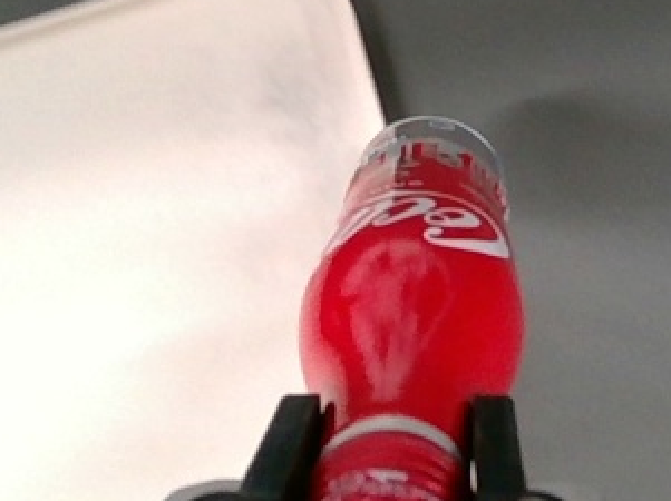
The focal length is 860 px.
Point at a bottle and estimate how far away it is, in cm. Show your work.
Location: (411, 321)
Edges: (309, 384), (510, 388)
Apparent size = √((510 − 309)² + (388 − 384)²) = 201 px
Real size ≈ 3.8 cm
Depth = focal length × real size ÷ apparent size = 860 × 3.8 ÷ 201 = 16.3 cm
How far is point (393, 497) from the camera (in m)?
0.118
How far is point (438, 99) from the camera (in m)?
0.361
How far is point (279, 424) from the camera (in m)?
0.138
